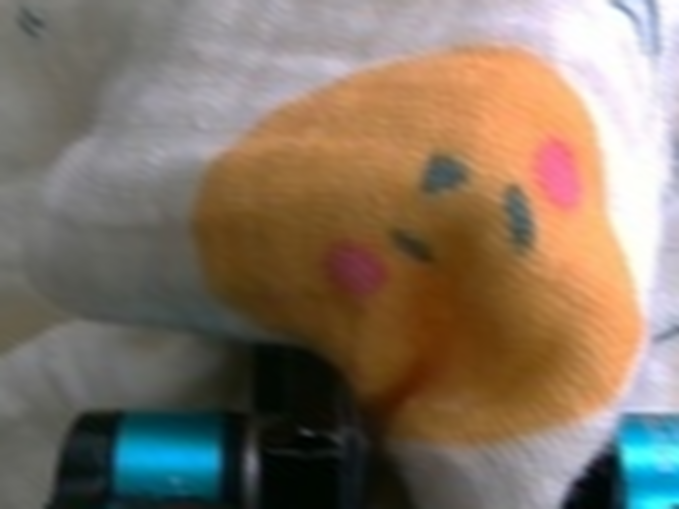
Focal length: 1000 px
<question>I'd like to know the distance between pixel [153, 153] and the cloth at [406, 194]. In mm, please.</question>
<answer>23 millimeters</answer>
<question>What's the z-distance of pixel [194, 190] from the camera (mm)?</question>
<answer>84 millimeters</answer>
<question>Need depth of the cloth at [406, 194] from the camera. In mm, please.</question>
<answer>78 millimeters</answer>
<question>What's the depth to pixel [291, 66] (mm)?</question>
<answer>87 millimeters</answer>
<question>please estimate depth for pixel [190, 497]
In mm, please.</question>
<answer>80 millimeters</answer>
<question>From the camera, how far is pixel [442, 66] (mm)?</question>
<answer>84 millimeters</answer>
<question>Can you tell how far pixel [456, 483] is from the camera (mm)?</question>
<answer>79 millimeters</answer>
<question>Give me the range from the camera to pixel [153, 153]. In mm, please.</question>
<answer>86 millimeters</answer>
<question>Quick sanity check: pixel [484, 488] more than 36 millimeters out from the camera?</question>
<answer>yes</answer>
